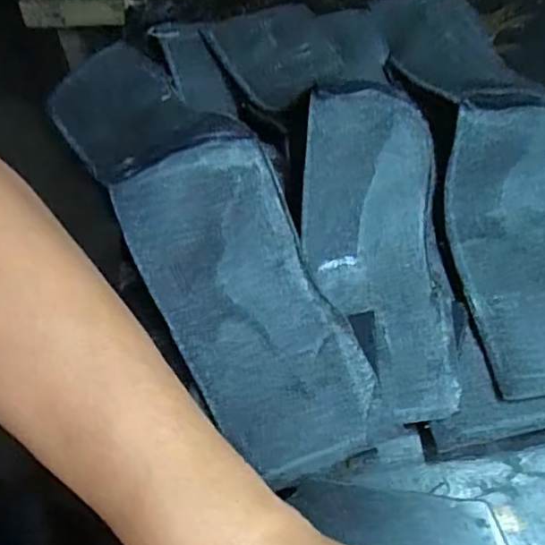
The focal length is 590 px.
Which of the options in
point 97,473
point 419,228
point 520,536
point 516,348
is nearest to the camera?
point 97,473

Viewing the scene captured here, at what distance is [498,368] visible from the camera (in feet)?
1.060

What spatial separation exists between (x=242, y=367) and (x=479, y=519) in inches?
5.78

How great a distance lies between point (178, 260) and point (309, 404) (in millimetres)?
110

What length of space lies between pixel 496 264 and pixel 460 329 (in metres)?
0.055

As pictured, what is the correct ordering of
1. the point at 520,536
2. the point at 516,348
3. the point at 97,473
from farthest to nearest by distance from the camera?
the point at 516,348
the point at 520,536
the point at 97,473

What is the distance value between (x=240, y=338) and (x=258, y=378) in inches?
1.01

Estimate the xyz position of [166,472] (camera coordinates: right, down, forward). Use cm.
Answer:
(-3.9, 7.4, 21.5)

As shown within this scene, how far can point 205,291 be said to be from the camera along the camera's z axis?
341 millimetres

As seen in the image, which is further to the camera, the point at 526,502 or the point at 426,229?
the point at 426,229

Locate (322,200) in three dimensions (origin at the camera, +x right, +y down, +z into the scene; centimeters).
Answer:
(3.0, -4.3, 35.6)

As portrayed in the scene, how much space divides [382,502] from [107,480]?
5.50 inches

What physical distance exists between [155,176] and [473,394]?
21.6 cm

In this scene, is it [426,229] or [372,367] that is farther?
[426,229]

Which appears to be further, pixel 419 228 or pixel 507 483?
pixel 419 228

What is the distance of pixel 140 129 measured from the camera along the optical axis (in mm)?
431

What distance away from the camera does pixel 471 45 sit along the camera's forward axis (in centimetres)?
46.3

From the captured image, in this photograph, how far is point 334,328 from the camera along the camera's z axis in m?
0.335

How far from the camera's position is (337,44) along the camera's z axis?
46.9 centimetres

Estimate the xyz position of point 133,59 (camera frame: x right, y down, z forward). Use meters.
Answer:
(-0.106, -0.163, 0.479)

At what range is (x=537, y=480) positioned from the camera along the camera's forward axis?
31.2cm

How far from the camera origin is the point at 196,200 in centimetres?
34.8

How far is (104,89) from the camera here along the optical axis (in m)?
0.471
